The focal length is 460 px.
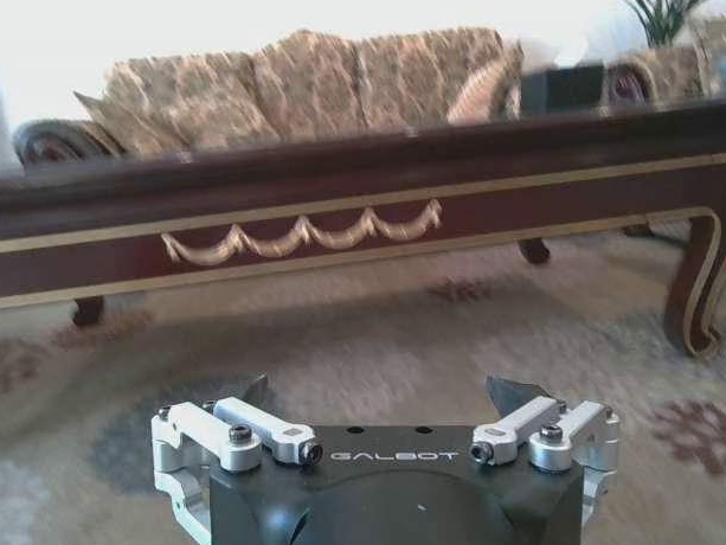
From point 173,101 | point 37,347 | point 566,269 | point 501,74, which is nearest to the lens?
point 37,347

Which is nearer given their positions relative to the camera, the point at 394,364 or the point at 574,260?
the point at 394,364

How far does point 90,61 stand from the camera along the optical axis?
2471 mm

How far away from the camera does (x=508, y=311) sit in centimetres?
127.5

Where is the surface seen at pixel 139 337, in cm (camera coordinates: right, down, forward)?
(-66.6, 19.3, 136.0)

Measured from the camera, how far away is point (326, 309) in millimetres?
1423

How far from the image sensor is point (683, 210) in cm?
84.2

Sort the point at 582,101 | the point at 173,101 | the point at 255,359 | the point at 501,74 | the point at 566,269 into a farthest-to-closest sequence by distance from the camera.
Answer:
1. the point at 173,101
2. the point at 501,74
3. the point at 566,269
4. the point at 255,359
5. the point at 582,101

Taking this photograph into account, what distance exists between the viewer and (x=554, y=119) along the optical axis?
73.2 centimetres

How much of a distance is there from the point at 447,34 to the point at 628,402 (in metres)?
2.12

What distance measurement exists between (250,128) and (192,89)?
0.39 metres

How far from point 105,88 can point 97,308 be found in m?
1.33

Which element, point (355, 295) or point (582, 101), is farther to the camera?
point (355, 295)

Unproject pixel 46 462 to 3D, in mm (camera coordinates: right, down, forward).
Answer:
(-584, 352, 834)

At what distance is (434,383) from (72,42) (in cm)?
267.4

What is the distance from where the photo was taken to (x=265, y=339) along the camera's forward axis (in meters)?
1.25

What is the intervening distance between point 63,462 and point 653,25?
10.619 ft

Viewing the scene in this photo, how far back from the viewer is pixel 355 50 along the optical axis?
2.40 metres

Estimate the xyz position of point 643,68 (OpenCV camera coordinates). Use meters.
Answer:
(0.975, -0.710, 1.623)

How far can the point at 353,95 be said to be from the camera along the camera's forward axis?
239.7 centimetres

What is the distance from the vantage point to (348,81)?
238.7cm

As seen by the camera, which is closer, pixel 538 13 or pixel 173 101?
pixel 173 101

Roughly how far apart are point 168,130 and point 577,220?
6.124ft
